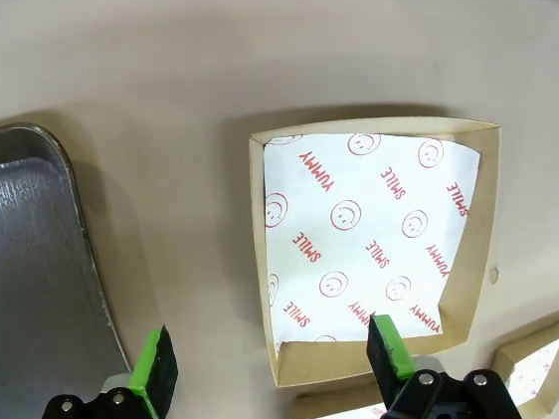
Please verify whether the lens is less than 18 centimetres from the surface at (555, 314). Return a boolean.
False
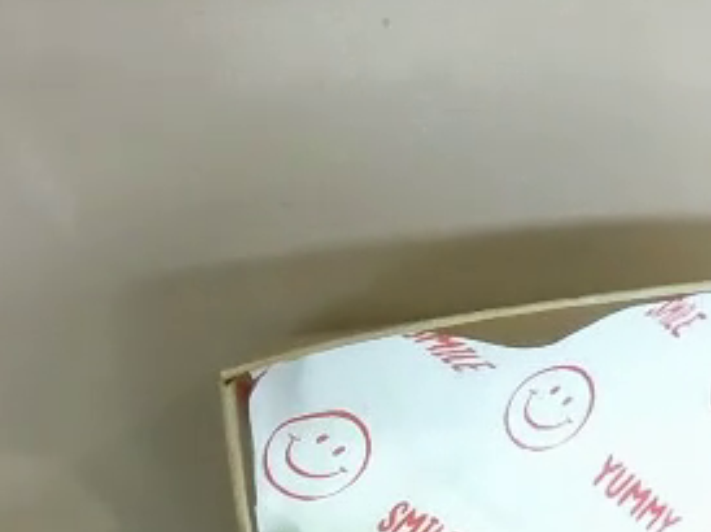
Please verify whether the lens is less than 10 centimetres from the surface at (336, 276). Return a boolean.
False
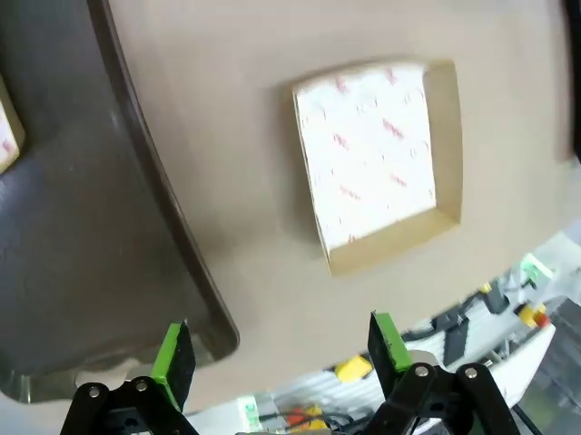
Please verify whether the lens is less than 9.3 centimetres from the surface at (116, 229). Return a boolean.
False
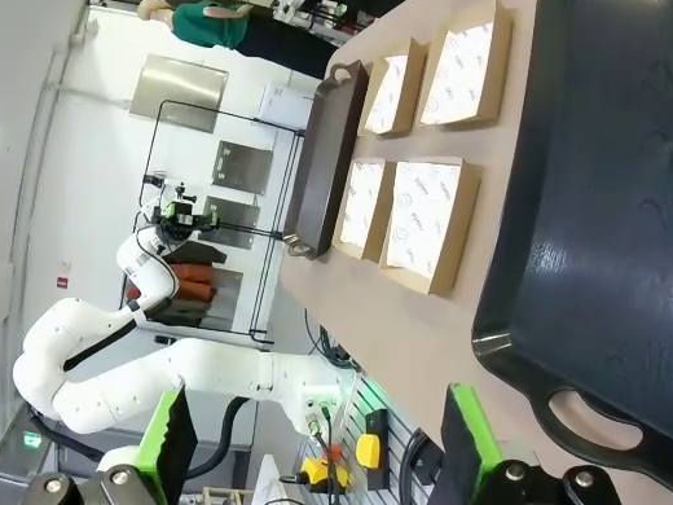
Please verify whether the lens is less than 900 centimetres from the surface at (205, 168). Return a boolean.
True
